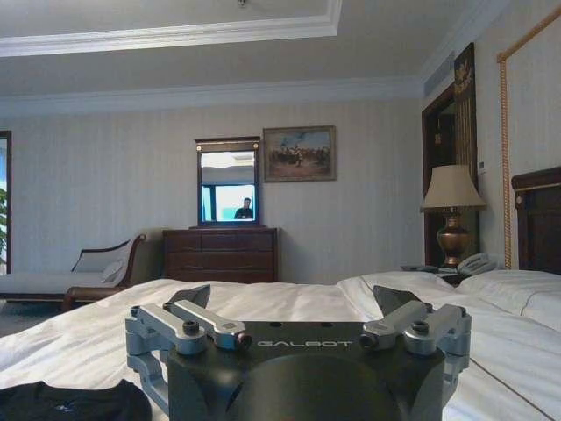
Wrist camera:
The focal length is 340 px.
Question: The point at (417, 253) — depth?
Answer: ~3567 mm.

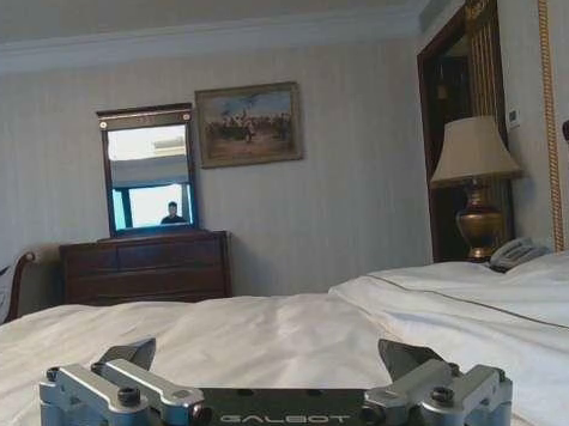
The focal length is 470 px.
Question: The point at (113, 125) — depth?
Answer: ~3475 mm.

